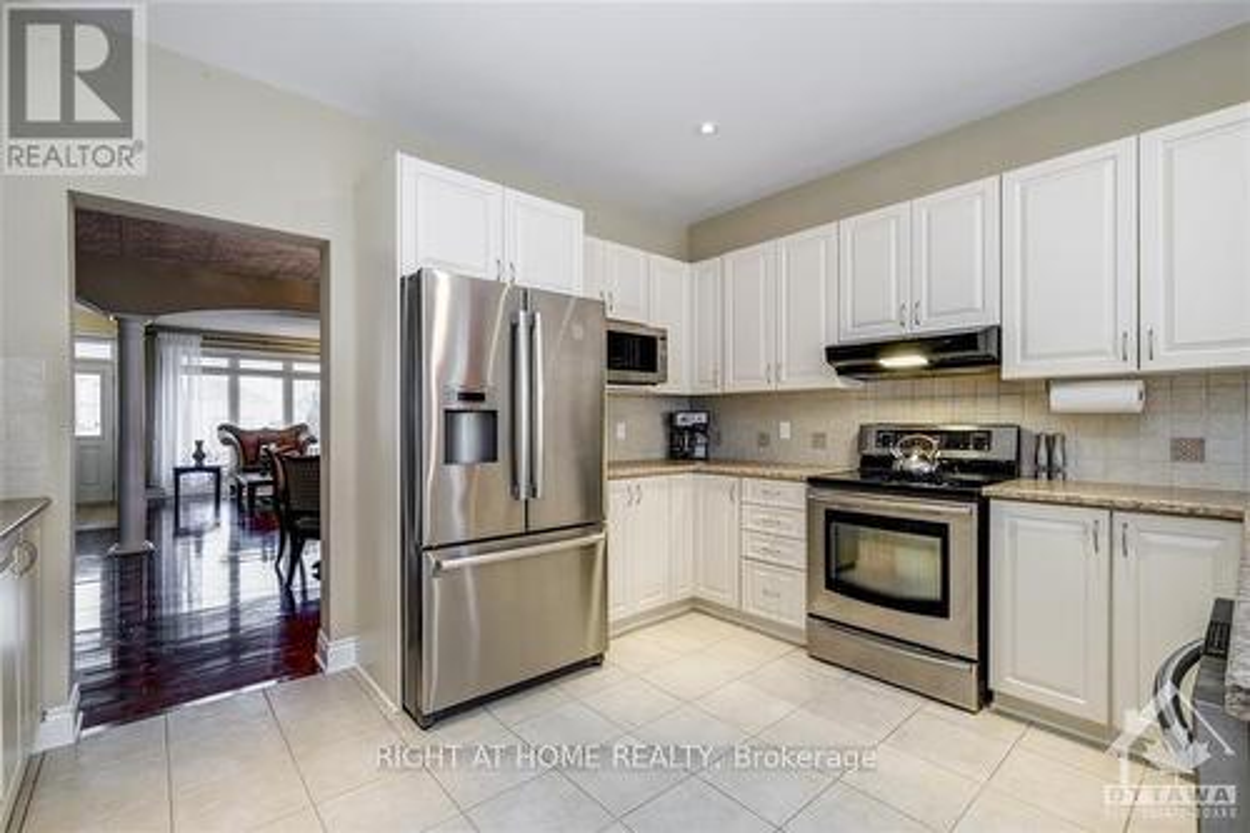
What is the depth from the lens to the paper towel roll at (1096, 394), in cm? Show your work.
Edge pixels: (1048, 397), (1145, 396)
Actual size across the line of sight ≈ 40.5 cm
Apparent size = √((1145 − 1048)² + (397 − 396)²) = 97 px
Focal length ≈ 570 px
Distance from the camera = focal length × actual size / apparent size = 570 × 40.5 / 97 = 238.0 cm
